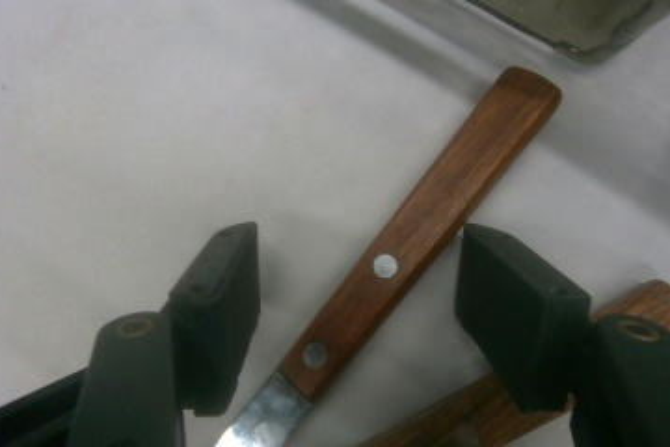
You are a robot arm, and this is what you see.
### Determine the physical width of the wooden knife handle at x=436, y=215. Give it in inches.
0.5

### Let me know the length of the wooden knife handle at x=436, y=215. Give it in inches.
3.8

